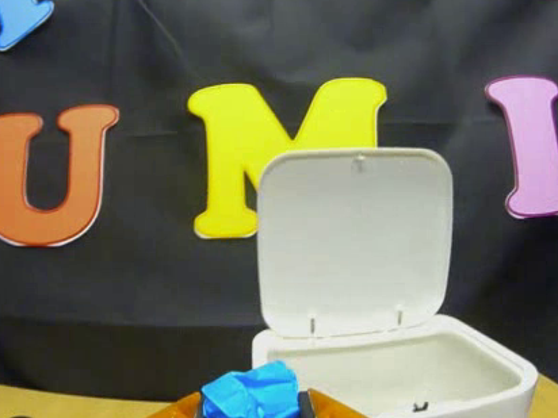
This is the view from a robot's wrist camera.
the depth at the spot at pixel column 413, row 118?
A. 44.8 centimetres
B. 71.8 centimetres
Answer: B.
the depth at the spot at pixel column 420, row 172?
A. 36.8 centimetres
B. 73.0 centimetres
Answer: A.
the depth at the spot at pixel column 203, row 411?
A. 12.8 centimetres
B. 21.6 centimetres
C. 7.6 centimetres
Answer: A.
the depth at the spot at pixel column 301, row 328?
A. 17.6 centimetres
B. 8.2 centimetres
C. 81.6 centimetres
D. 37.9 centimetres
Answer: D.
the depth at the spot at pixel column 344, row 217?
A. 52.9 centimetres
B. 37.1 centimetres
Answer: B.
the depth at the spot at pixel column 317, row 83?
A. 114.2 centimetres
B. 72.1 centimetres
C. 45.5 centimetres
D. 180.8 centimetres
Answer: B.
